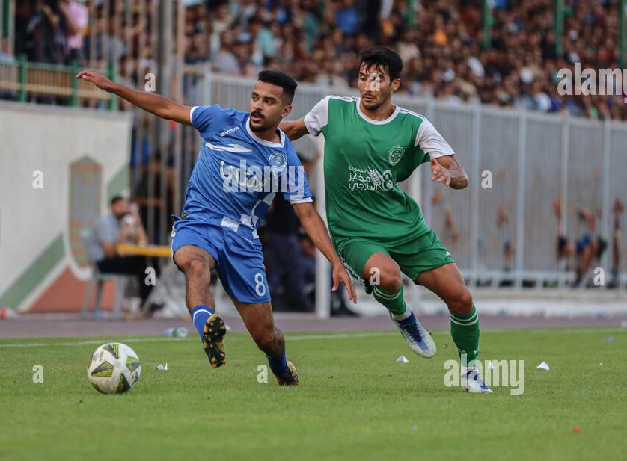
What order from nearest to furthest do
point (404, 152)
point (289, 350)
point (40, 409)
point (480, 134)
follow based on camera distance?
point (40, 409) → point (404, 152) → point (289, 350) → point (480, 134)

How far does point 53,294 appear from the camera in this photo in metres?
22.6

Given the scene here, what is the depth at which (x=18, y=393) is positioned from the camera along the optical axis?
33.7 ft

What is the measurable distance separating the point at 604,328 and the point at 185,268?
42.0 feet

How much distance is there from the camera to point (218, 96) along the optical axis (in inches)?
914

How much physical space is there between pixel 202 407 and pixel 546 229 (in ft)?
65.3

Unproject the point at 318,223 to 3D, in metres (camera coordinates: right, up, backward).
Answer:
(0.03, 0.05, -10.94)

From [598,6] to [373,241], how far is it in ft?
106

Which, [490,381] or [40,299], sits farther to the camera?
[40,299]

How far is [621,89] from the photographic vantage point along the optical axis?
124 ft

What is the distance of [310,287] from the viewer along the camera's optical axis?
79.2 feet

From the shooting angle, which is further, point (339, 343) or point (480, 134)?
point (480, 134)

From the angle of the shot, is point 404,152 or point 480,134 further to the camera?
point 480,134

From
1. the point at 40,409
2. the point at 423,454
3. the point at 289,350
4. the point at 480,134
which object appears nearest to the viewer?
the point at 423,454

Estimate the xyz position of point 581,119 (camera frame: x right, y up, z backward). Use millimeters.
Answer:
(4639, 1930, -29555)

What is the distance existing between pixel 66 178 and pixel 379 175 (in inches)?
481

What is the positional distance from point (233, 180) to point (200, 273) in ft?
2.44

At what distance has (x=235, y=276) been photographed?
10.8 meters

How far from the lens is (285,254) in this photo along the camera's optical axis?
23.3 meters

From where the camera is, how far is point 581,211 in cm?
2952

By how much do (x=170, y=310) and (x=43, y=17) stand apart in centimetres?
427

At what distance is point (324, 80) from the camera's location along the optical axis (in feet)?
86.3

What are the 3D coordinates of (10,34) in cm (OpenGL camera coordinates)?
(-413, 267, -2302)
